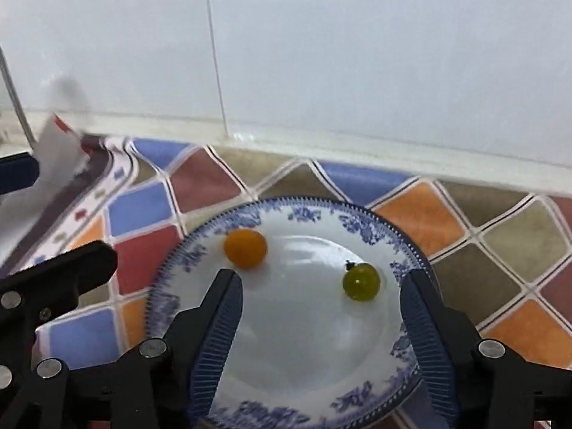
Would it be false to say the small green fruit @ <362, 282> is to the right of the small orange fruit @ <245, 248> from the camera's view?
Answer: no
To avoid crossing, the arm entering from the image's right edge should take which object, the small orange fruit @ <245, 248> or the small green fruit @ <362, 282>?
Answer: the small green fruit
